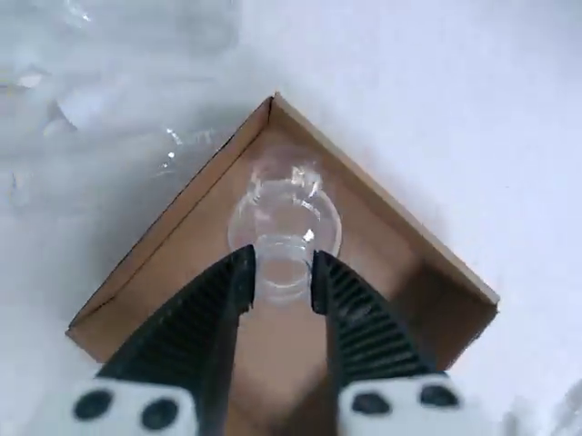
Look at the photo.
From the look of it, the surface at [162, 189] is 25.0 cm from the camera.
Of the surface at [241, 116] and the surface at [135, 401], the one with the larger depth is the surface at [241, 116].
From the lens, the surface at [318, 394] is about 25.9 cm away.
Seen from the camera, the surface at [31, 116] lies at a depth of 24.4 cm.
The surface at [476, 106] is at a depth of 26.6 cm.
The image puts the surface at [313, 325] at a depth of 25.9 cm.
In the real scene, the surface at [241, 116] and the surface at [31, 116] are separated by 12.4 cm, point to point.
